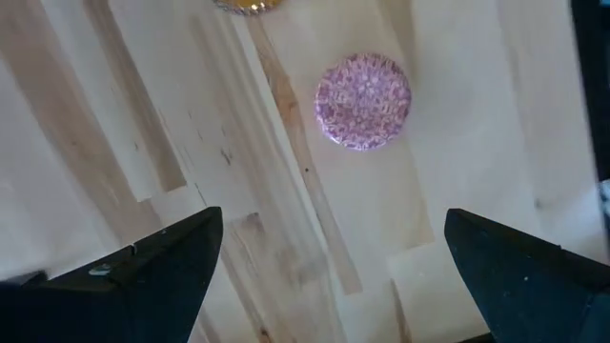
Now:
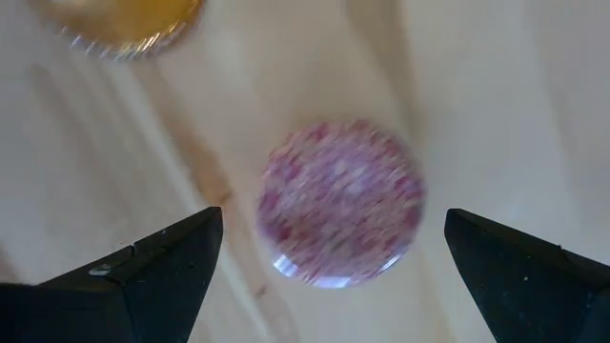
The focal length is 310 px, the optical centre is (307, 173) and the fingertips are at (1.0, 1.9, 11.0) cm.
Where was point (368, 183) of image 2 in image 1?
[379, 88]
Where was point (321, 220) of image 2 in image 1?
[351, 107]
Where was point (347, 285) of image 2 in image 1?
[362, 147]
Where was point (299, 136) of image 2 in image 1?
[341, 60]
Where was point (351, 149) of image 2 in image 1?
[370, 67]
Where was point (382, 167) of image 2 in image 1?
[387, 79]
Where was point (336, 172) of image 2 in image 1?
[362, 81]
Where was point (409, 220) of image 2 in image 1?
[400, 113]
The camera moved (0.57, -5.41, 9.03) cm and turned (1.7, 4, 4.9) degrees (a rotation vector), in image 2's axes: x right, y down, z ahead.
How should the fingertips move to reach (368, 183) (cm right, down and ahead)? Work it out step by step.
Match in image 1: (379, 88)
Lens distortion: small
Corrected for the turn = (379, 88) rotated by (-1.7, -4, -4.9) degrees = (349, 94)
Disparity in y = 94 - 183 = -89 px
Pixels from centre = 94 - 173 = -79 px
Depth = (focal length * move down - pixels from centre * move ahead) / disparity = (310 * (-5.41) - (-79) * 9.03) / (-89) = (-1677.1 - (-713.37)) / (-89) = -963.73 / (-89) = 10.8 cm
Right of the camera = (x - centre x) * depth / focal length = (368 - 307) * 10.8 / 310 = 2.1 cm
Down from the camera = (y - centre y) * depth / focal length = (183 - 173) * 10.8 / 310 = 0.3 cm
Offset = (right, down, depth) - fingertips = (2.1, 0.3, 10.8) - (1.0, 1.9, 11.0) = (1.1, -1.6, -0.2) cm
Between the fingers? maybe
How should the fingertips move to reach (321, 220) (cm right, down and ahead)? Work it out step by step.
Match in image 1: (351, 107)
Lens distortion: small
Corrected for the turn = (351, 107) rotated by (-1.7, -4, -4.9) degrees = (324, 114)
Disparity in y = 114 - 220 = -106 px
Pixels from centre = 114 - 173 = -59 px
Depth = (focal length * move down - pixels from centre * move ahead) / disparity = (310 * (-5.41) - (-59) * 9.03) / (-106) = (-1677.1 - (-532.77)) / (-106) = -1144.33 / (-106) = 10.8 cm
Right of the camera = (x - centre x) * depth / focal length = (321 - 307) * 10.8 / 310 = 0.5 cm
Down from the camera = (y - centre y) * depth / focal length = (220 - 173) * 10.8 / 310 = 1.6 cm
Offset = (right, down, depth) - fingertips = (0.5, 1.6, 10.8) - (1.0, 1.9, 11.0) = (-0.5, -0.3, -0.2) cm
Between the fingers? yes
